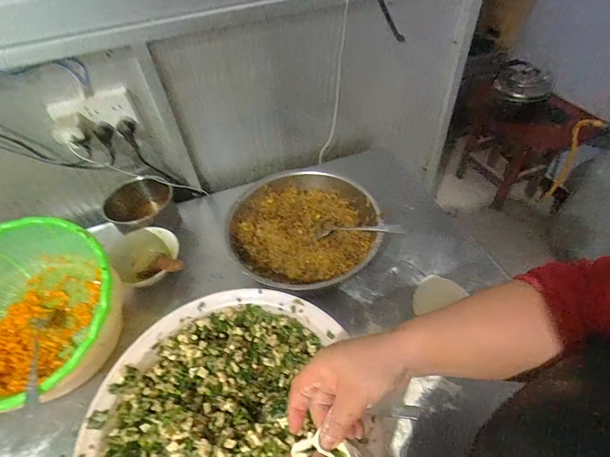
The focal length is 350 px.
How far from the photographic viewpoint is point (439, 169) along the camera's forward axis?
214.8 centimetres

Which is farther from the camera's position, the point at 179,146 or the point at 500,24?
the point at 500,24

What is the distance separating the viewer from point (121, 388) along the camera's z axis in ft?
1.548

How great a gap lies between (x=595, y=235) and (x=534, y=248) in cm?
27.0

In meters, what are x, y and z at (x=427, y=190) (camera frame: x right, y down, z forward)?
(0.785, -0.241, 2.228)

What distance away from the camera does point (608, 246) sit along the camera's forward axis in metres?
1.674

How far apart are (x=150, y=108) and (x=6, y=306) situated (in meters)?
0.465

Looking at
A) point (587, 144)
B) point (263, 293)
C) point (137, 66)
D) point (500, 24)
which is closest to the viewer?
point (263, 293)

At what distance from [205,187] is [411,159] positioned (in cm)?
87.1

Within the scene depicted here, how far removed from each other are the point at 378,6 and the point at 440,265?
21.88 inches

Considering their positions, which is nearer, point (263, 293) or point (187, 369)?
point (187, 369)

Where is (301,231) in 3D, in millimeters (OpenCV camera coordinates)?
(-8, 6, 749)

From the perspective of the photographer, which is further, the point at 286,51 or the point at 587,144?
the point at 587,144

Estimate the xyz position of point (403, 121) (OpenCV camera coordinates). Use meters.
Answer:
(0.336, -0.369, 1.191)

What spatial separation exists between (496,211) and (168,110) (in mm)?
2211

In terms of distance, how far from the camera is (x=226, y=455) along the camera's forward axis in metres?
0.409

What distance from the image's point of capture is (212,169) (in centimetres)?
91.2

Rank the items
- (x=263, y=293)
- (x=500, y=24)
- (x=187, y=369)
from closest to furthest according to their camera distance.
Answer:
(x=187, y=369) → (x=263, y=293) → (x=500, y=24)

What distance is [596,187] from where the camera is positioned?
1.475 m

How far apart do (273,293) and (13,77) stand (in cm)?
58.9

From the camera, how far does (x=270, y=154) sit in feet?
3.171

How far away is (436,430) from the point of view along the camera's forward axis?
1.714 ft

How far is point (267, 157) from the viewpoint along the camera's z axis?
3.181ft
